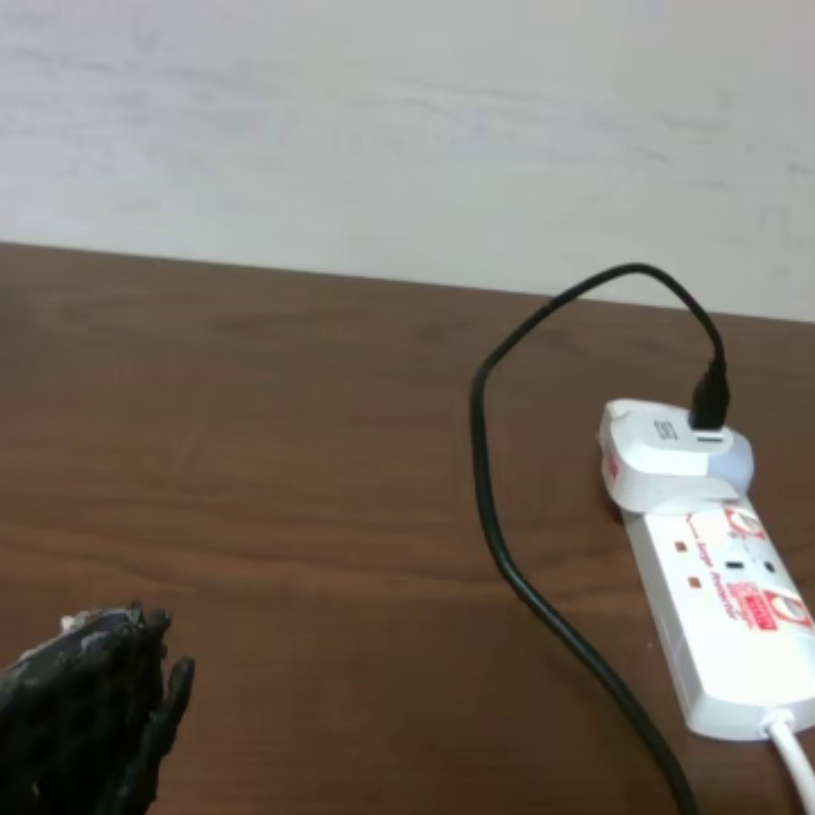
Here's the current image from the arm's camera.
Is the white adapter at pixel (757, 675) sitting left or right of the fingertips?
right
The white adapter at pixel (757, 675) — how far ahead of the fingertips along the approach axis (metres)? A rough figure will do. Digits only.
0.13
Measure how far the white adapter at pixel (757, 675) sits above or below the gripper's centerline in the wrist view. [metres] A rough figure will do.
down: 0.13
